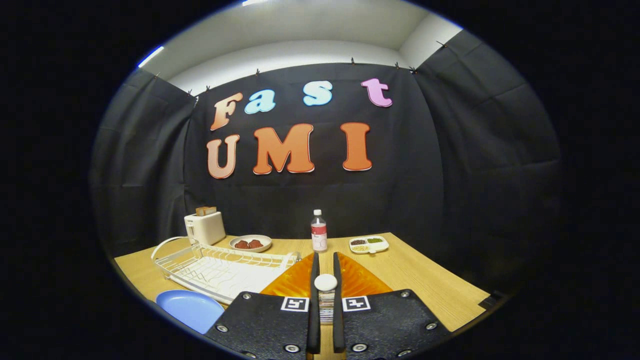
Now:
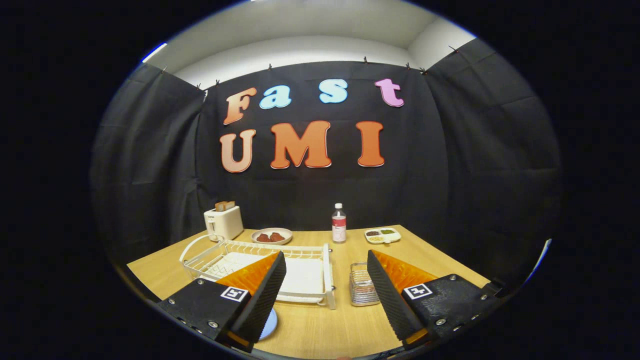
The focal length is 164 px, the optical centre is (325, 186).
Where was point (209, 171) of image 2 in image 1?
[196, 177]
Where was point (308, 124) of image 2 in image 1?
[291, 128]
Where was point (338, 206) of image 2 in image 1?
[317, 212]
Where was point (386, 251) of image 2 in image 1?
[365, 261]
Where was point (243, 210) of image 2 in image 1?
[226, 216]
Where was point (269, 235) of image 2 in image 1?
[248, 242]
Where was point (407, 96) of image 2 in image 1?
[396, 95]
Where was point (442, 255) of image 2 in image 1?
[435, 266]
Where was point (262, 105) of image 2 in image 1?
[247, 110]
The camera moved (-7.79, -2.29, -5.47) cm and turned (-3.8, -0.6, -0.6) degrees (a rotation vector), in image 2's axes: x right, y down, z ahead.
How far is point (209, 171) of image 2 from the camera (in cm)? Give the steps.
In image 1: (196, 177)
Lens distortion: too large to triangulate
Depth by eye ≈ 93.9 cm
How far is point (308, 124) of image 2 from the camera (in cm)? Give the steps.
In image 1: (291, 128)
Lens distortion: too large to triangulate
Depth by eye ≈ 87.1 cm
